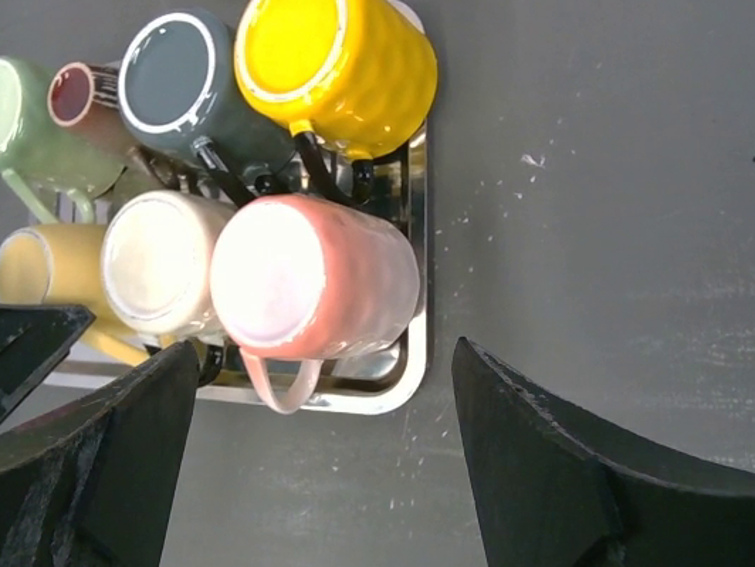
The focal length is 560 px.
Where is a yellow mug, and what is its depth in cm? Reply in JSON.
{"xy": [332, 53], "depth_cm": 26.4}
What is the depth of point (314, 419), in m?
0.36
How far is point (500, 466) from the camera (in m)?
0.11
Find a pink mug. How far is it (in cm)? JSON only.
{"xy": [311, 280], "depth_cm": 25.7}
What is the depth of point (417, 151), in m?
0.34
